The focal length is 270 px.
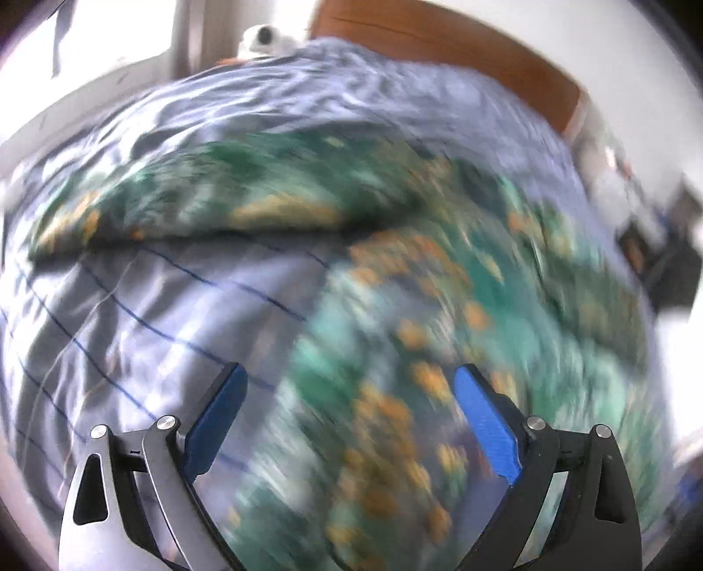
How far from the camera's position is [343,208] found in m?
0.227

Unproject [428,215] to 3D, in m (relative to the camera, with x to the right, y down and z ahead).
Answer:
(0.085, -0.081, 0.276)

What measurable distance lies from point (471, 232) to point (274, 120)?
0.323m

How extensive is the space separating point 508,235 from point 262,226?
12.27 inches

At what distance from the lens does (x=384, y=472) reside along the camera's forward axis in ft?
0.396

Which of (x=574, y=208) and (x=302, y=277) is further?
(x=574, y=208)

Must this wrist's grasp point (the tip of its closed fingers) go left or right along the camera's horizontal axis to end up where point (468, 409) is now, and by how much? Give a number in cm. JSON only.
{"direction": "right", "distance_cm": 4.7}

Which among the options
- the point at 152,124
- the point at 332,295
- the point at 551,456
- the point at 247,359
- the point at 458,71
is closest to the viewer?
the point at 551,456

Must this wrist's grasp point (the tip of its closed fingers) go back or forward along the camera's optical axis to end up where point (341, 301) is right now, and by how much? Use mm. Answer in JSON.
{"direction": "forward", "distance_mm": 56}

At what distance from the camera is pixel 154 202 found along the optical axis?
17.7cm

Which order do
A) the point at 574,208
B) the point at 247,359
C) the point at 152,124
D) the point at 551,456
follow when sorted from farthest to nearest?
the point at 574,208, the point at 152,124, the point at 247,359, the point at 551,456

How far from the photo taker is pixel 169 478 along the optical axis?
0.042 m

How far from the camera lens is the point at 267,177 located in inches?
9.09

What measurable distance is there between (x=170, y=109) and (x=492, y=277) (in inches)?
23.52

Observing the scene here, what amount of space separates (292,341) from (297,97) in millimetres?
588

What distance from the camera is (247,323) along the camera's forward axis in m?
0.170

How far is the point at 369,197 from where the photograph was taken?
0.796ft

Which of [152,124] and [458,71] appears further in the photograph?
[458,71]

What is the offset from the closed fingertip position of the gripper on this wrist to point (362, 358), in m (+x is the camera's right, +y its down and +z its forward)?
(0.008, 0.006, 0.031)

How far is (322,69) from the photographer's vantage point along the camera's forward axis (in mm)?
816

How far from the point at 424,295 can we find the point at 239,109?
476 millimetres

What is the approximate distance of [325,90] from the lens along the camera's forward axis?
601 millimetres

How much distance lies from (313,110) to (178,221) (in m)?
0.411

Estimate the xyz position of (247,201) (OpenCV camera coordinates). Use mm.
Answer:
(-84, -74, 206)

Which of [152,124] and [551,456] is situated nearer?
[551,456]

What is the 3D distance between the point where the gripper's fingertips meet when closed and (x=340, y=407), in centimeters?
3.1

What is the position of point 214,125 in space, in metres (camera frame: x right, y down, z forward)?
(-0.194, -0.238, 0.302)
